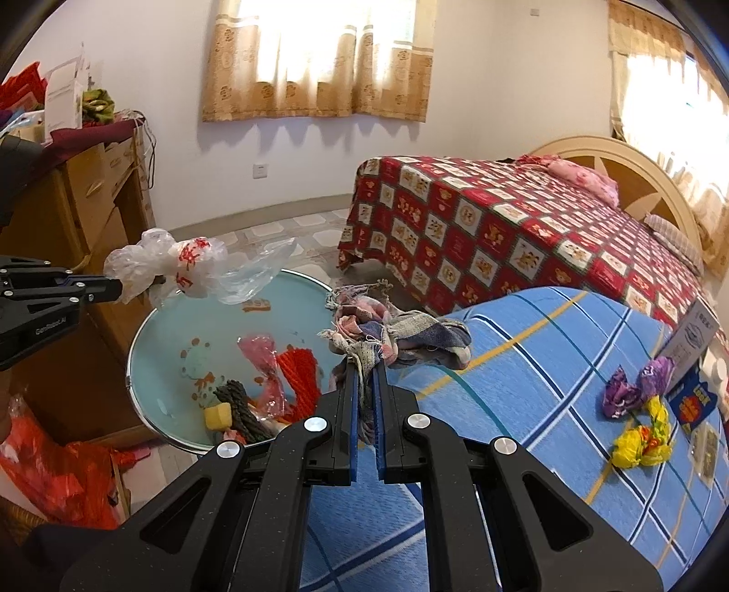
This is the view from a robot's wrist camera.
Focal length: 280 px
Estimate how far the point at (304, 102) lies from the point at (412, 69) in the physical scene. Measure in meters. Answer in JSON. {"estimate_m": 0.88}
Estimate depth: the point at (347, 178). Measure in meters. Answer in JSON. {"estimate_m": 1.87}
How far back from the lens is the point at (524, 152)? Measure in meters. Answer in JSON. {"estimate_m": 2.05}
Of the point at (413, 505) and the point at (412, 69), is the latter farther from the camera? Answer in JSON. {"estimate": true}
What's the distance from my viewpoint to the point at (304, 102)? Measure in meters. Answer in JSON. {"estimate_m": 1.28}
